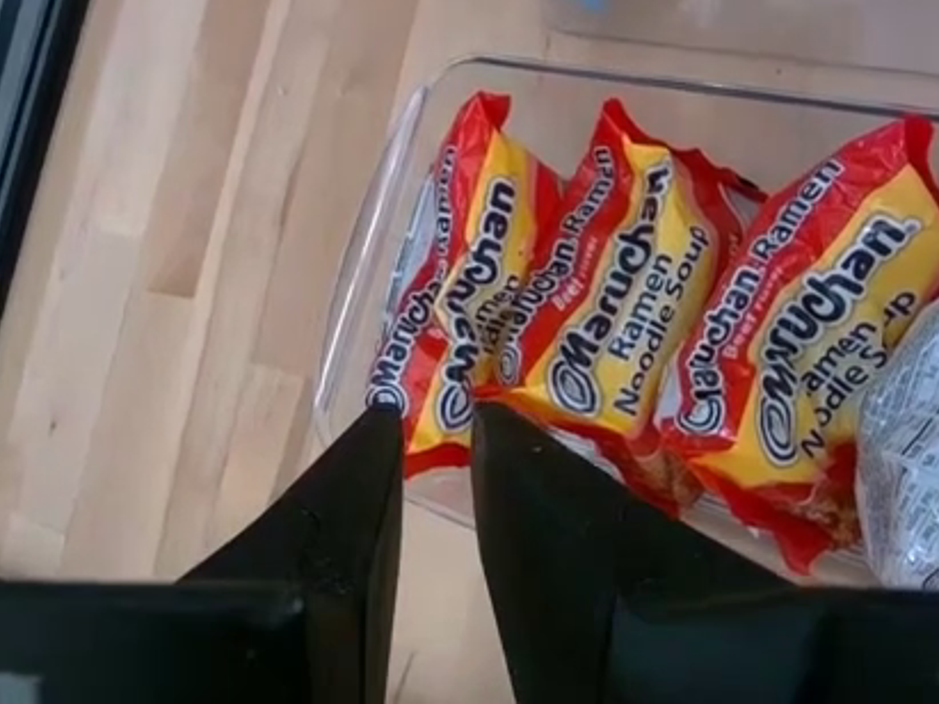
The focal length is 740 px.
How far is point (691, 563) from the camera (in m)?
0.06
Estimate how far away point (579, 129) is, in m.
0.35
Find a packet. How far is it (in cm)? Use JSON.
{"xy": [855, 245], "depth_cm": 22.0}
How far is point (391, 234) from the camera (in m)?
0.38
